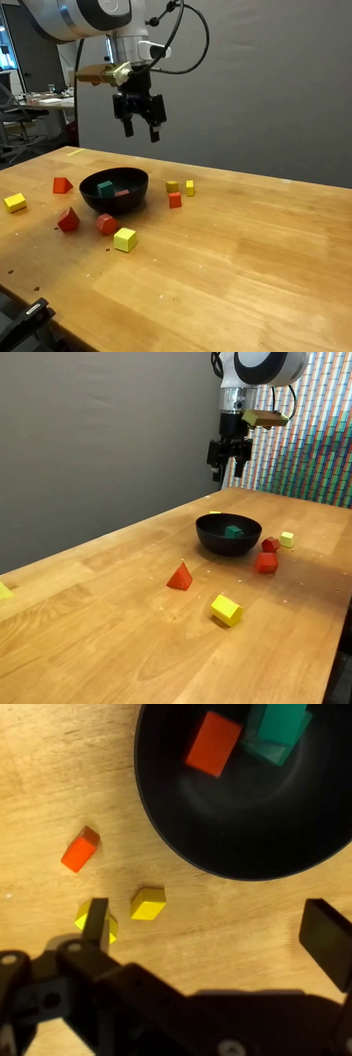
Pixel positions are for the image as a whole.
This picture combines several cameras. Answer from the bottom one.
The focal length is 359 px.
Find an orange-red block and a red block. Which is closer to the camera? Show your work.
Orange-red block: pixel (80, 850), depth ≈ 28.1 cm
Red block: pixel (214, 743), depth ≈ 24.5 cm
Compare the depths: 24.5 < 28.1
Answer: red block
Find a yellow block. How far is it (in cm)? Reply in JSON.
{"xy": [148, 904], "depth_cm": 30.7}
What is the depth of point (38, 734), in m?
0.278
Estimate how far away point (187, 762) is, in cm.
24.9
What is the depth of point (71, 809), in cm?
30.2
